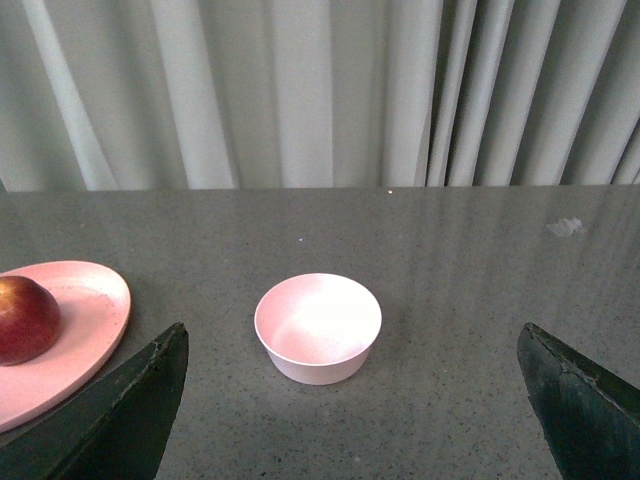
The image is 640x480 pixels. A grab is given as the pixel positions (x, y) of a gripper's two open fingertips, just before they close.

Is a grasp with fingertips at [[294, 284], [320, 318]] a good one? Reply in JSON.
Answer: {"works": true}

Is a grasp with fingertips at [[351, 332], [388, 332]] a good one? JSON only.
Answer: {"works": true}

